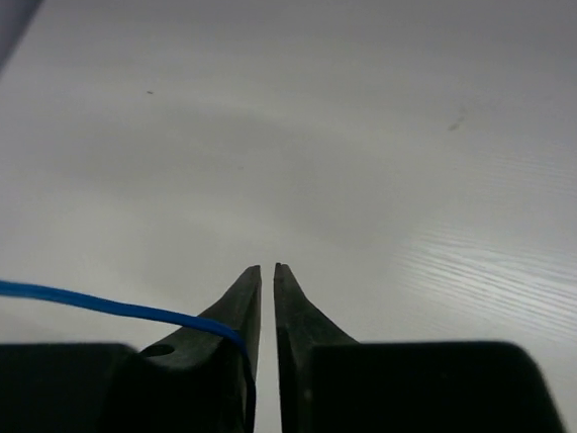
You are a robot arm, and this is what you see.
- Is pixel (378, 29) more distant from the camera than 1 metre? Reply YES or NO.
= NO
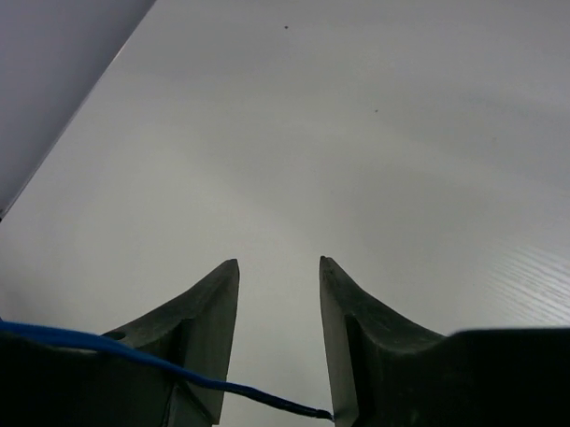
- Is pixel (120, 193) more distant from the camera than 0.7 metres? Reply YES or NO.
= NO
